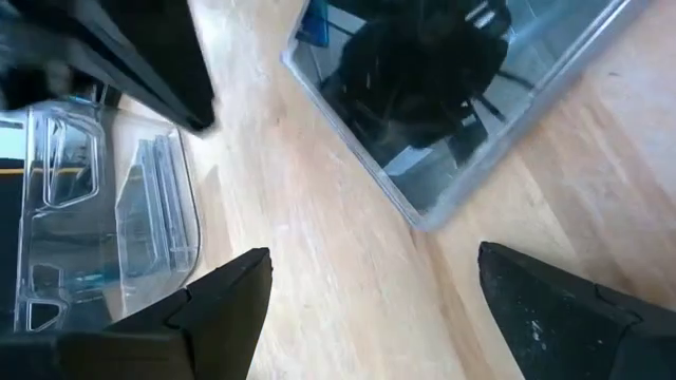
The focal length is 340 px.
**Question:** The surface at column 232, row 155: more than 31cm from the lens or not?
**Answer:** no

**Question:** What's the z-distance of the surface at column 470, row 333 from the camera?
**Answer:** roughly 10.8cm

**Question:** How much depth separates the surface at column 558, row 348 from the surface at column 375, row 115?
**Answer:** roughly 6.8cm

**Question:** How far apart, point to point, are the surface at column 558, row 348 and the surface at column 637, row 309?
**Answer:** roughly 1.8cm

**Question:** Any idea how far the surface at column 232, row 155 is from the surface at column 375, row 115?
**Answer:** roughly 13.1cm

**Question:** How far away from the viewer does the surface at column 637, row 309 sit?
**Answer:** roughly 6.3cm

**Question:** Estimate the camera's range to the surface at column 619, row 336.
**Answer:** roughly 5.9cm

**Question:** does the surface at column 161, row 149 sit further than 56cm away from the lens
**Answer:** no

